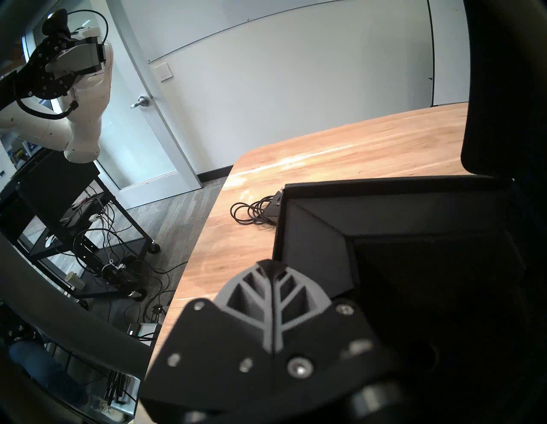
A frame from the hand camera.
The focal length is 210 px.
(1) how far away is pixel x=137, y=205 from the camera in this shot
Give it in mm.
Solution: Depth: 2376 millimetres.
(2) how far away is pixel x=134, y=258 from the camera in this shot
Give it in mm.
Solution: Depth: 1350 millimetres.
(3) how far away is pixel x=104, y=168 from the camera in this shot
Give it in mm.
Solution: Depth: 2144 millimetres.
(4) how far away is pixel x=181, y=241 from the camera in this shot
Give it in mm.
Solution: Depth: 1644 millimetres.
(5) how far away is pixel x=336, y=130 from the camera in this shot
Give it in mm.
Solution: Depth: 635 millimetres.
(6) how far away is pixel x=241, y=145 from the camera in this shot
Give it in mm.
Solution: Depth: 2008 millimetres.
